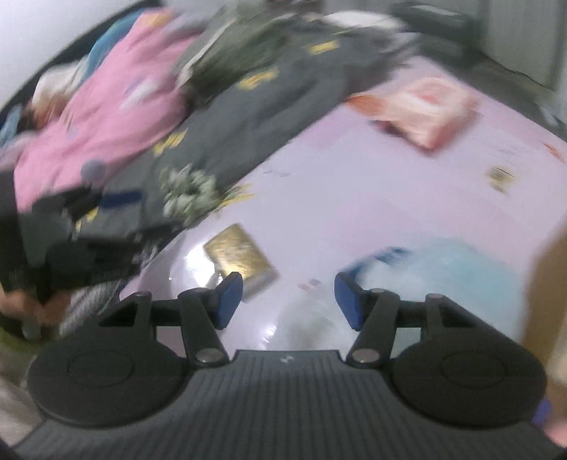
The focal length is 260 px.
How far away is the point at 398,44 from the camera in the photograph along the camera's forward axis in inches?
18.29

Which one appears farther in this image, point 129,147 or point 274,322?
point 129,147

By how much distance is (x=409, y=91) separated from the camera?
1.204 feet

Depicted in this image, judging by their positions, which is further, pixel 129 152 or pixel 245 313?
pixel 129 152

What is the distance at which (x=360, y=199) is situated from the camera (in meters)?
0.331

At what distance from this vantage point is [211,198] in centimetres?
35.8

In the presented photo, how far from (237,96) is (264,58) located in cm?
25.6

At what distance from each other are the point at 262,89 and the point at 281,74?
0.180 ft

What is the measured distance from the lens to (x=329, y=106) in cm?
40.7

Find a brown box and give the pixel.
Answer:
(545, 282)

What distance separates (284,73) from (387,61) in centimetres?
21.9

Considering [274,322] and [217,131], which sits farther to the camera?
[217,131]

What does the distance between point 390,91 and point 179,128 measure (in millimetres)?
418

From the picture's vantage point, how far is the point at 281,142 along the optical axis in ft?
1.271

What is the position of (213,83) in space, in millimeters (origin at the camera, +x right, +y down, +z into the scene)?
(-154, -285, 472)

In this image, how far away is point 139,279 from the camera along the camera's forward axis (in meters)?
0.331

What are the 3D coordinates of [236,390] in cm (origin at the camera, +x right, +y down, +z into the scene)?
(-1.1, 3.6, 4.8)

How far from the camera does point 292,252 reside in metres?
0.310
